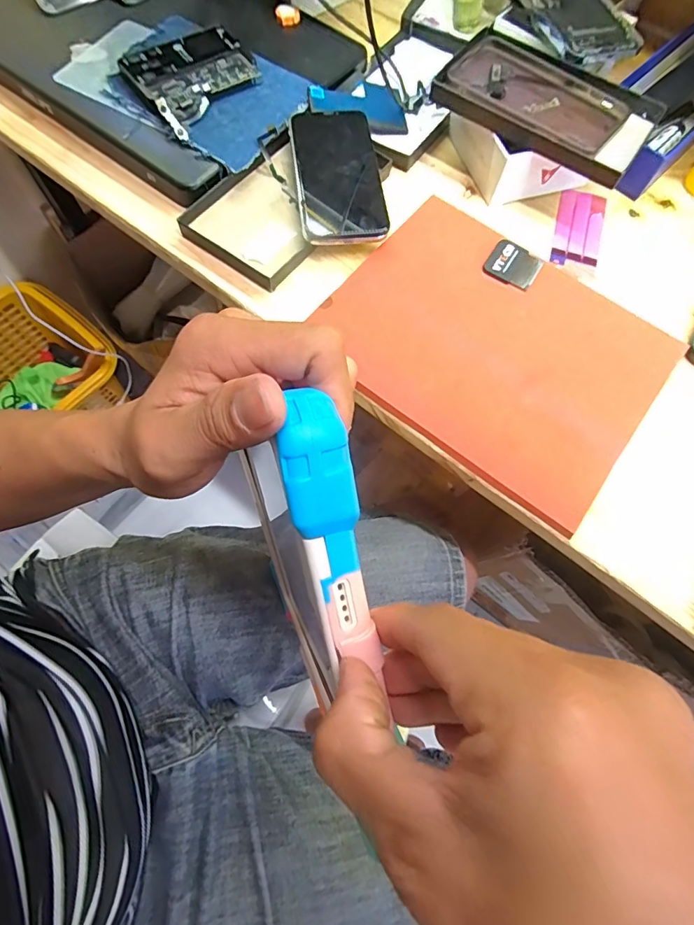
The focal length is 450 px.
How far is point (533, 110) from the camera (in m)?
0.38
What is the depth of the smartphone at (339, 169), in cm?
38.7
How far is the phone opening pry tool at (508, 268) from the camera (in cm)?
38.2
